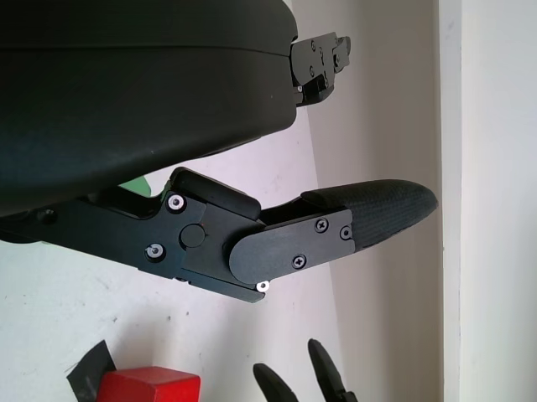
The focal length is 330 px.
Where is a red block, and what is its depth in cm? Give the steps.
Pixel: (148, 384)
Opposite edges: (101, 384), (200, 384)
Span in the image = 200 - 101 = 99 px
Physical span: about 5.9 cm
Distance from the camera = focal length * physical span / span in the image = 330 * 5.9 / 99 = 19.7 cm
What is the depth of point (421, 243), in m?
0.601
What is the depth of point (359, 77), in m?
0.550
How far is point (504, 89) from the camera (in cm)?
49.2
